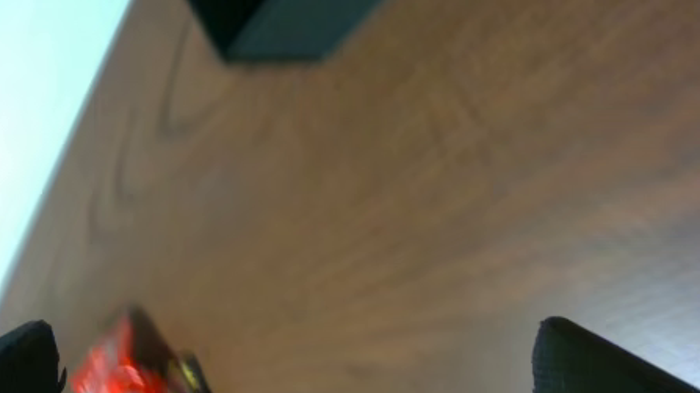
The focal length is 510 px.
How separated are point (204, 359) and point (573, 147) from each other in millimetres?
360

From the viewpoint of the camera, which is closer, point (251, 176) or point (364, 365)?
point (364, 365)

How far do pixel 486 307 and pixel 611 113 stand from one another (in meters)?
0.115

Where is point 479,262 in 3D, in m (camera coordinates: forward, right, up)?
(0.277, 0.067, -0.034)

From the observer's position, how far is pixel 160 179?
1.433 feet

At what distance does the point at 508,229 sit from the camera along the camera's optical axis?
26.4 centimetres

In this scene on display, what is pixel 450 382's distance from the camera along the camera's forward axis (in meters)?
0.306

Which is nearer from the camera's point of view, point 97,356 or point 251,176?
point 251,176

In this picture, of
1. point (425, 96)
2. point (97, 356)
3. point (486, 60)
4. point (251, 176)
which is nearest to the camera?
point (486, 60)

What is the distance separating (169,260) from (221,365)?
10.4 centimetres

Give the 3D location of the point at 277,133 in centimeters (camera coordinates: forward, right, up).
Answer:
(34.1, -4.9, 4.3)

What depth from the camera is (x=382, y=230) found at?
308 mm

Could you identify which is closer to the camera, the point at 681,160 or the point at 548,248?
the point at 681,160

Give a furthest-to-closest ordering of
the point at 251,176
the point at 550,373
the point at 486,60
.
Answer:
1. the point at 251,176
2. the point at 486,60
3. the point at 550,373

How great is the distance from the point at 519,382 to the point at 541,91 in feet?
0.493

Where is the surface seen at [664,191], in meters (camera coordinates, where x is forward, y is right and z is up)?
(0.223, 0.127, 0.002)

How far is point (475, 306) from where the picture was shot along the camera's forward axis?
0.285 metres

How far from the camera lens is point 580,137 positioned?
0.236 m

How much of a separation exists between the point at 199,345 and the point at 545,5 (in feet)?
1.262

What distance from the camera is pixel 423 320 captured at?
30.6 centimetres

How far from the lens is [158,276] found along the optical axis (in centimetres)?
47.3

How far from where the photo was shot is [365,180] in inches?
12.12

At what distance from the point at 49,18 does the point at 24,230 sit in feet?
1.316
